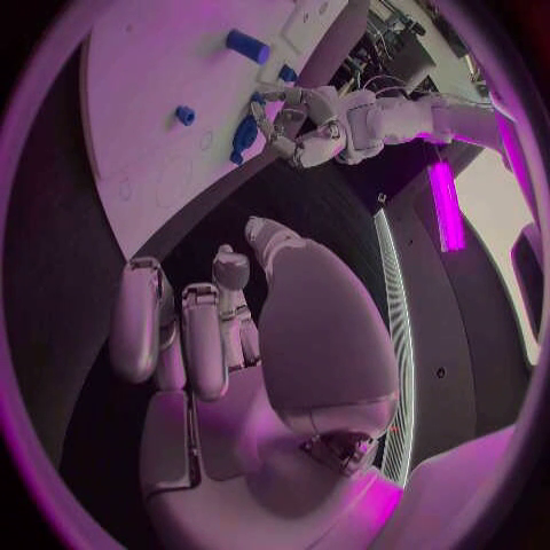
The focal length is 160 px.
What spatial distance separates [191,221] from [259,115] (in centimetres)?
20.7

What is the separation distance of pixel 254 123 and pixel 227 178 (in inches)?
5.02

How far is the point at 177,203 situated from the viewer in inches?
7.87

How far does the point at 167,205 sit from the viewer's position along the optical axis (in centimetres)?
18.2

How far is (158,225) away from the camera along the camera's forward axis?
186 millimetres

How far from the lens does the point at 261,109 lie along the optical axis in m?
0.200

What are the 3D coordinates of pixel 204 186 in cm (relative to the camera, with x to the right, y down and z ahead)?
(-11.8, -12.7, 24.5)

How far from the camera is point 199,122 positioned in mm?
136

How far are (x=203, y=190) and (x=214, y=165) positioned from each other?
0.045 metres

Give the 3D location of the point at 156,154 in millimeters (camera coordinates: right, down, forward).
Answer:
(-115, -97, 112)

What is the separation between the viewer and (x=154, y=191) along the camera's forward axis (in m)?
0.141

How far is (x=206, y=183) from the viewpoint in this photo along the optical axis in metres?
0.247

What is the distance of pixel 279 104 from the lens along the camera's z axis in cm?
26.7

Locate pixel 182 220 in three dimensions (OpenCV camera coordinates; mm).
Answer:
(-162, -80, 252)

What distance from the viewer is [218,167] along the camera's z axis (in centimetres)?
24.6

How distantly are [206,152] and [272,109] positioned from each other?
0.601 ft

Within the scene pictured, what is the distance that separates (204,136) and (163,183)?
0.072 metres
